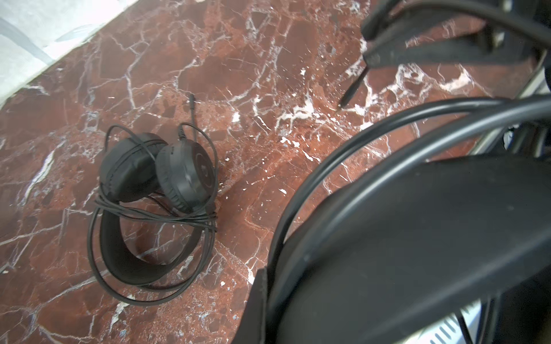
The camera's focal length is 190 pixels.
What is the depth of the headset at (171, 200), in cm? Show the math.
True size ≈ 16.0 cm
Edges: (97, 197), (214, 202)
Size in pixels = √((214 − 97)² + (202 − 197)²) = 117 px
Distance from the camera = focal length × true size ÷ size in pixels = 190 × 16.0 ÷ 117 = 26.0 cm
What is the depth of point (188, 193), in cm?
25.1
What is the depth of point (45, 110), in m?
0.388
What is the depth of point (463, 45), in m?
0.116
